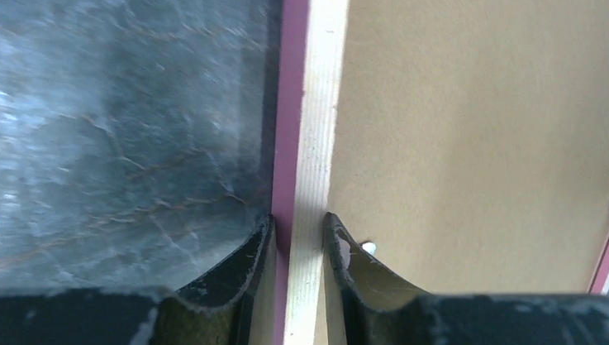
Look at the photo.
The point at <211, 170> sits 5.2 in from the camera.
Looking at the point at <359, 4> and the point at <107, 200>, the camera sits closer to the point at <107, 200>.
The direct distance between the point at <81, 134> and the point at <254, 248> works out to 2.5 in.
